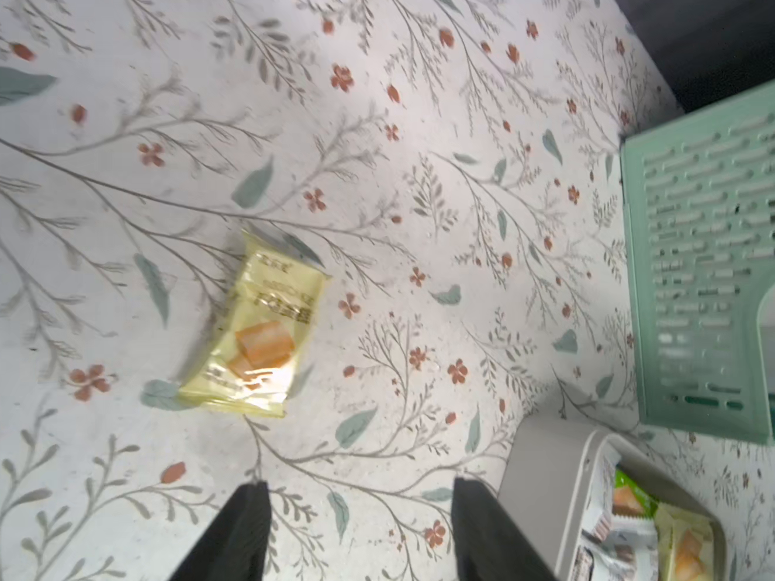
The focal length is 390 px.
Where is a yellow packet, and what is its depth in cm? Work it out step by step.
Location: (245, 372)
Endpoints: (222, 318), (301, 351)
Apparent size = √((301 - 222)² + (351 - 318)²) = 86 px
True size ≈ 4.1 cm
Distance = focal length · true size / apparent size = 390 · 4.1 / 86 = 18.6 cm
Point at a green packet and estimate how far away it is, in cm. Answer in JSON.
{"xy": [635, 504], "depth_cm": 28.4}
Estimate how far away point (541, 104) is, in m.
0.349
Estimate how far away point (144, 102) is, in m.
0.195
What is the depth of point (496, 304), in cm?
29.5
